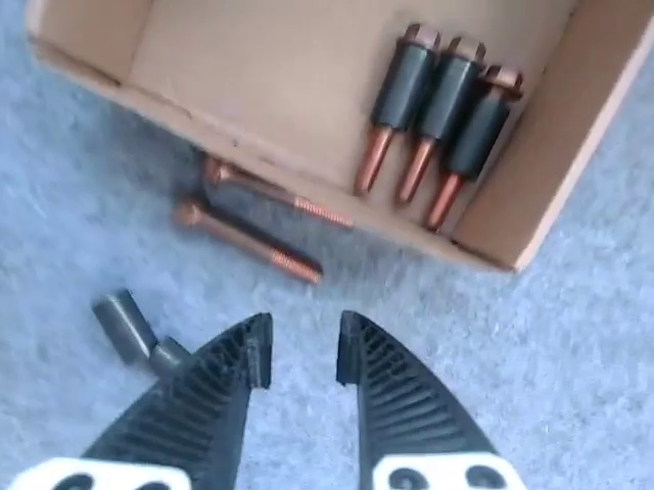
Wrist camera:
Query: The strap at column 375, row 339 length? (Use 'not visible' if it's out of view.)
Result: not visible
Query: Find any sleeves and give the pixel. (Use 'not visible' if it's out of view.)
Result: column 133, row 331
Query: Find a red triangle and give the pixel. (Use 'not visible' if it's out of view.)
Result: not visible
